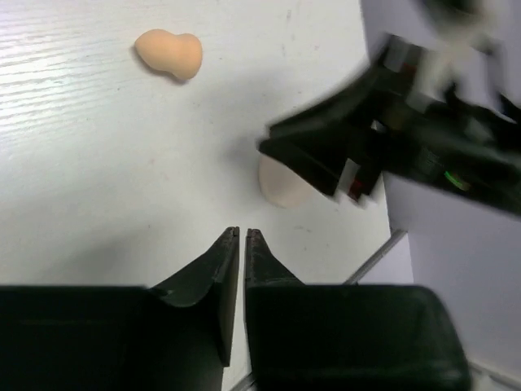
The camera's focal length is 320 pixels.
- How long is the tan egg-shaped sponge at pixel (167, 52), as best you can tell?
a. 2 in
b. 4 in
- a. 2 in
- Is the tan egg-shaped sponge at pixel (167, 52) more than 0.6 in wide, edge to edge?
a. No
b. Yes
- b. Yes
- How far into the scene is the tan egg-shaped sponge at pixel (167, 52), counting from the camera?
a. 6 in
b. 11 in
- b. 11 in
